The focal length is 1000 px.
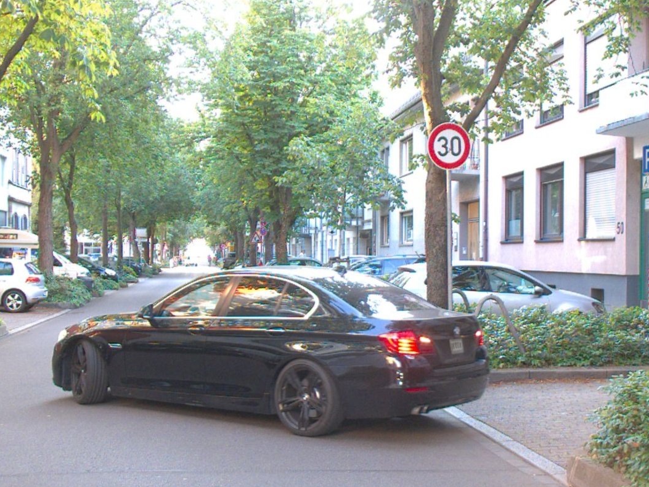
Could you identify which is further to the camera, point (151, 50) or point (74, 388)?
point (151, 50)

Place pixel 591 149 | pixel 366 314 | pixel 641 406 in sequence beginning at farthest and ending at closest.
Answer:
pixel 591 149 → pixel 366 314 → pixel 641 406

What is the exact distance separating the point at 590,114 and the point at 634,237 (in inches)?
138

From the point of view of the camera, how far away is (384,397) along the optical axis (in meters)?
8.41

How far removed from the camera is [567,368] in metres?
12.5

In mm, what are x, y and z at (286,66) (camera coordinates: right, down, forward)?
(-1381, -6061, 35897)

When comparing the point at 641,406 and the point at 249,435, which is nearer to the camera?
the point at 641,406

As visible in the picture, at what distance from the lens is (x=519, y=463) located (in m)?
7.75

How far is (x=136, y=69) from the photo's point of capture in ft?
107

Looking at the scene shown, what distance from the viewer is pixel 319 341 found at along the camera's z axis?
28.8 feet

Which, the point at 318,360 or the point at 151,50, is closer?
the point at 318,360

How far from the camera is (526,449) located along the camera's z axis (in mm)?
8229

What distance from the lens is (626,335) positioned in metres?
13.2

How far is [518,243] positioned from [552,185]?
216 cm

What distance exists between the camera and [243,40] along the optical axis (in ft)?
102

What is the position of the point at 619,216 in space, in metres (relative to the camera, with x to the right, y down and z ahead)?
(6.54, -0.57, 22.00)

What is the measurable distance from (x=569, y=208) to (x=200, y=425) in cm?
1772

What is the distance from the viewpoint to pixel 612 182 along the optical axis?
2275cm

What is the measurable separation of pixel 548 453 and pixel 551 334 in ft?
17.0

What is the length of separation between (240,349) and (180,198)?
70051mm

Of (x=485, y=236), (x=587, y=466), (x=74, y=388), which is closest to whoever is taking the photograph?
(x=587, y=466)

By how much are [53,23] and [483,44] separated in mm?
7465

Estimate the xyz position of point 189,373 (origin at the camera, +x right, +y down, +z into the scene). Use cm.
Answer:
(-130, 119, 959)
